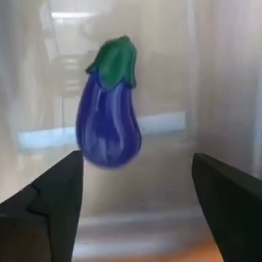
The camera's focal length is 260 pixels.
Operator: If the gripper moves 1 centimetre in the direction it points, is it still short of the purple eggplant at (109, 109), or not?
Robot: Yes
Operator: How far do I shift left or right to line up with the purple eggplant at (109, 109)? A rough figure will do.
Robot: Left by 1 centimetre
